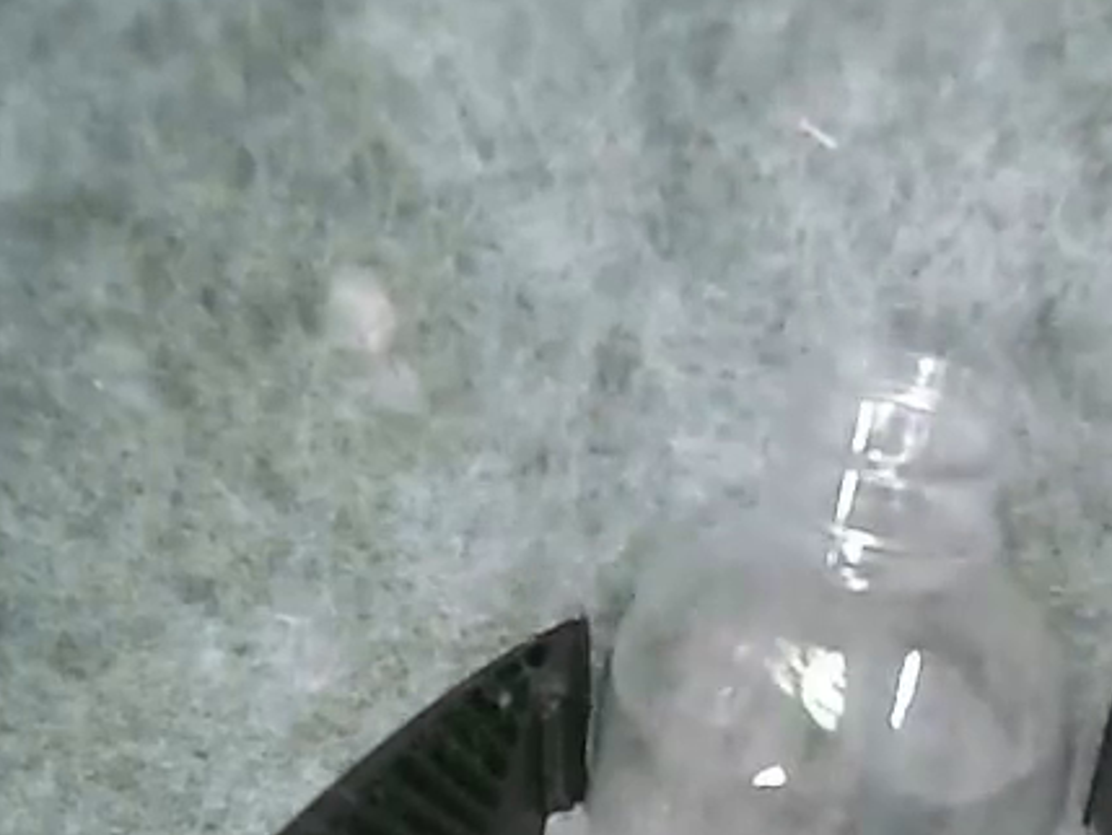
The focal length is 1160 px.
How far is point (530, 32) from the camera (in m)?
0.109
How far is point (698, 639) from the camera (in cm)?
12.4
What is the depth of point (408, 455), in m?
0.122
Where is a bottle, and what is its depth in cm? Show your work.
Pixel: (833, 750)
Endpoints: (596, 708), (1066, 771)
Apparent size = √((1066 - 596)² + (771 - 708)²) = 474 px
Physical size ≈ 5.2 cm
Distance from the camera = focal length · physical size / apparent size = 1160 · 5.2 / 474 = 12.7 cm
